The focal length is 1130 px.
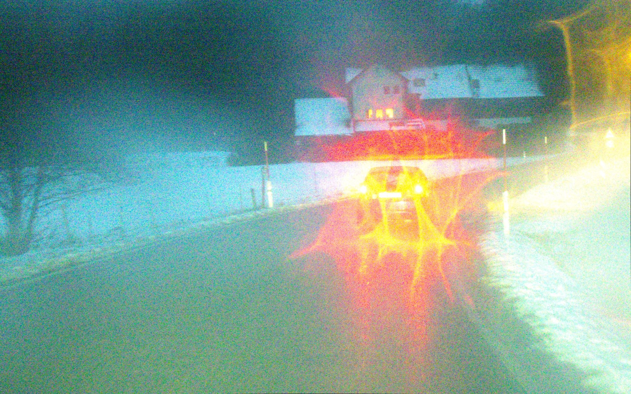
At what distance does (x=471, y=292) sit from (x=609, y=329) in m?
3.19

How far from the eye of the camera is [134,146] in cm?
3552

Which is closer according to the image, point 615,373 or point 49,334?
point 615,373

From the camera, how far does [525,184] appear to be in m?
23.9

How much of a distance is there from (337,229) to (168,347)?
619 inches

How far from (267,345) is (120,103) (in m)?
28.3

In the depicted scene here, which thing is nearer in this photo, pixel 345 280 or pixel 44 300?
pixel 44 300

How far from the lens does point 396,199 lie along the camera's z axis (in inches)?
1001

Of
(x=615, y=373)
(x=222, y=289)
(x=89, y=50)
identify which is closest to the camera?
(x=615, y=373)

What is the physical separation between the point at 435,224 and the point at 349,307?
12.7m

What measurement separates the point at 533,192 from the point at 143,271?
10.1m

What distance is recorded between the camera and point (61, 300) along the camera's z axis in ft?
43.3

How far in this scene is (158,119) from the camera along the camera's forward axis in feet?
127

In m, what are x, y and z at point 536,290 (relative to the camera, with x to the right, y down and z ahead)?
(2.90, 1.25, 14.60)

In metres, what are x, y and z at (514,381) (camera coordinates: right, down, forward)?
(1.51, 1.41, 8.48)

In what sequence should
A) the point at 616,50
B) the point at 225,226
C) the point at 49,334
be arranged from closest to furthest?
the point at 49,334 → the point at 225,226 → the point at 616,50

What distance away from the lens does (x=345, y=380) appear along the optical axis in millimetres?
8505

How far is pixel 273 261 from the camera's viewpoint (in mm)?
18312

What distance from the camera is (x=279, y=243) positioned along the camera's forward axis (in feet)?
73.3

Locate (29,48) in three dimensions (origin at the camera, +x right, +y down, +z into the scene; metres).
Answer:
(-9.33, -4.71, 37.00)

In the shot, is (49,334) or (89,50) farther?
(89,50)

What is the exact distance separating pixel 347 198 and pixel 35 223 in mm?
15658

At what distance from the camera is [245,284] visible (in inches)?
590
